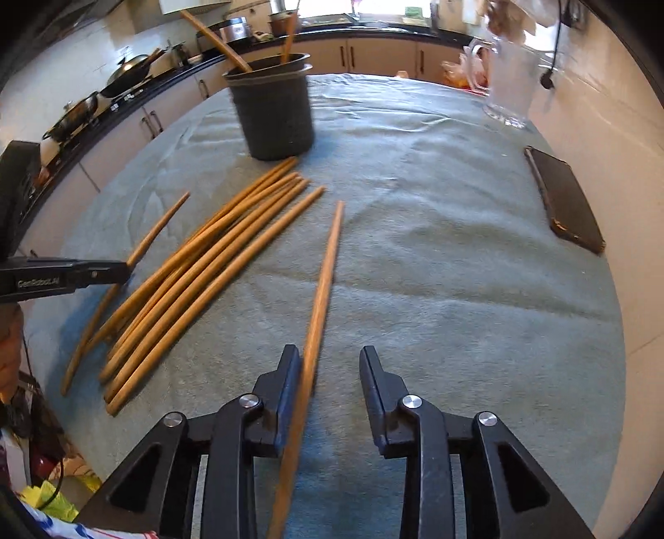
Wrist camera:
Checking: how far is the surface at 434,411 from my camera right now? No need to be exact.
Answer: Somewhere near 7 centimetres.
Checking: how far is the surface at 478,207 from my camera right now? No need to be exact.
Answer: Somewhere near 18 centimetres.
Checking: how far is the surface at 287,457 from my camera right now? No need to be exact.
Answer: Somewhere near 10 centimetres.
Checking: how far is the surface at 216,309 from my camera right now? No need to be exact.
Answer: Somewhere near 15 centimetres.
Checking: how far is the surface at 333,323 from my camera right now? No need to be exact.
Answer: Somewhere near 14 centimetres.
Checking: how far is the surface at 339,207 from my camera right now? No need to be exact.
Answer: Somewhere near 19 centimetres.
